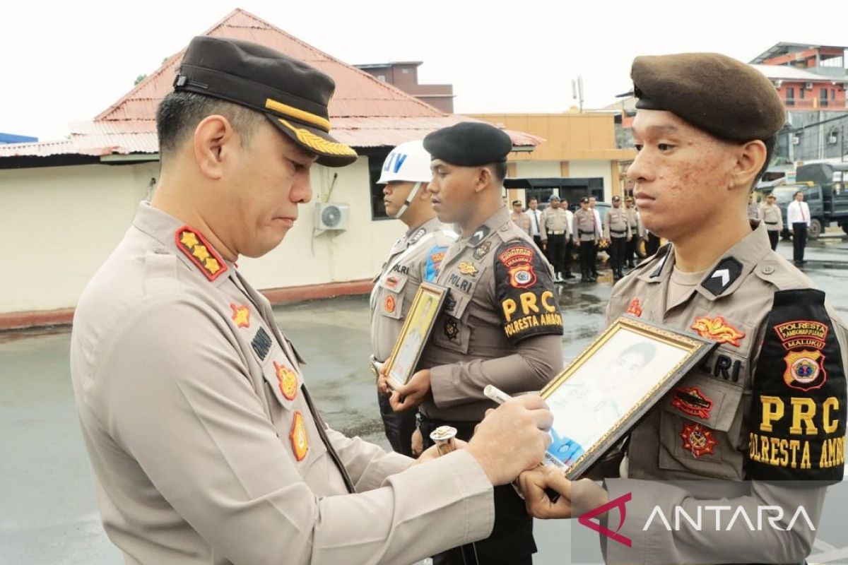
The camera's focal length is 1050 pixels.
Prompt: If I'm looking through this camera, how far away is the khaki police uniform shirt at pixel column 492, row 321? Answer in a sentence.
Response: The khaki police uniform shirt at pixel column 492, row 321 is at a depth of 2.35m.

